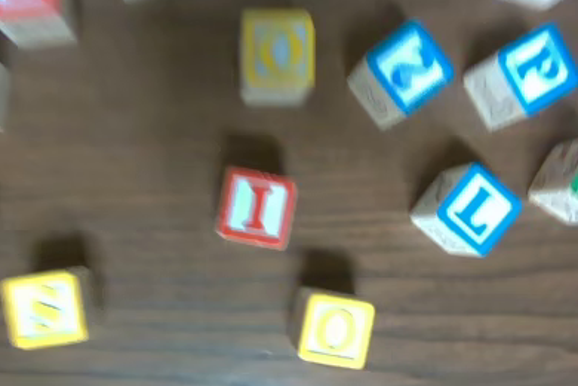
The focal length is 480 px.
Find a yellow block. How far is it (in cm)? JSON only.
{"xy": [42, 296], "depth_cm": 20.5}
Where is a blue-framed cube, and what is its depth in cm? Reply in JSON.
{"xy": [403, 72], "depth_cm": 20.8}
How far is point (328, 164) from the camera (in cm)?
23.9
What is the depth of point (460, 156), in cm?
24.3
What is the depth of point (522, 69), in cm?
21.1
